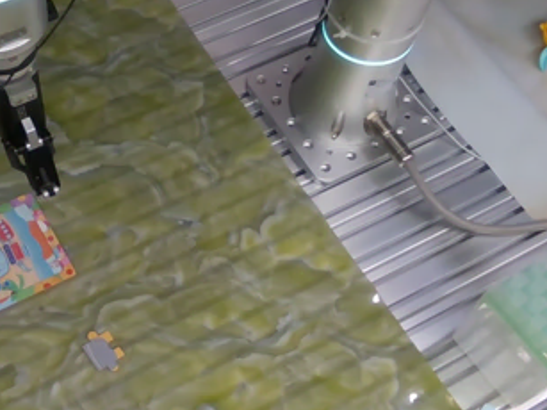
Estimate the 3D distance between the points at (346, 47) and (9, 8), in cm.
53.1
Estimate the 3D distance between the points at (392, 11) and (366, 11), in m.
0.03
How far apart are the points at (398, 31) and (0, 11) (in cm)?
55.2
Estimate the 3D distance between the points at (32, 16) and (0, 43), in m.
0.04
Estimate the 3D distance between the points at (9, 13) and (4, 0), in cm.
1.1
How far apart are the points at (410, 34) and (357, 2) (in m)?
0.09
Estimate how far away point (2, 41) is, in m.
0.72
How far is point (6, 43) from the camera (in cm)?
72.5
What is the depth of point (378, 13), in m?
1.00
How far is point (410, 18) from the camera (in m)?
1.02
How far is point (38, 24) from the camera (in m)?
0.74
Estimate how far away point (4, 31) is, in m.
0.71
